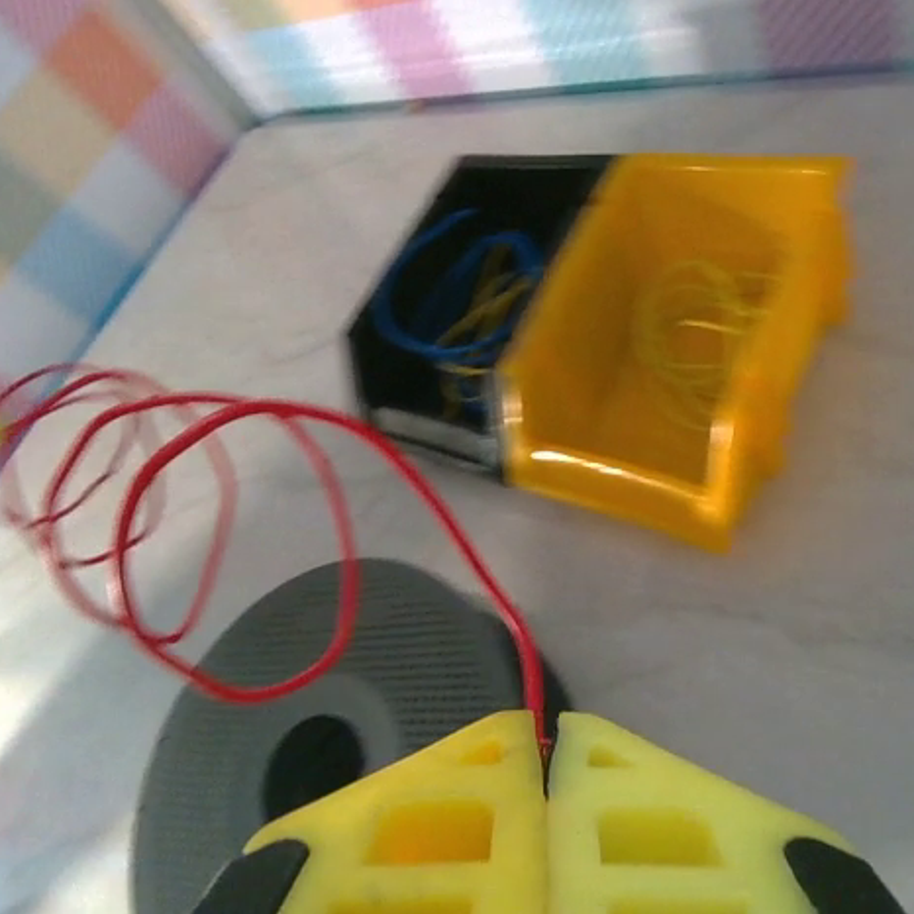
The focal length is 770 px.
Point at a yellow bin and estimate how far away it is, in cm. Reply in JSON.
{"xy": [650, 373], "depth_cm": 42.1}
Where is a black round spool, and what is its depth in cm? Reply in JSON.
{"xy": [428, 667], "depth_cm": 32.2}
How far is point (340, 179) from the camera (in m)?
0.689
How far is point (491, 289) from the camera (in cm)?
48.7
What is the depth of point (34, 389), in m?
0.770
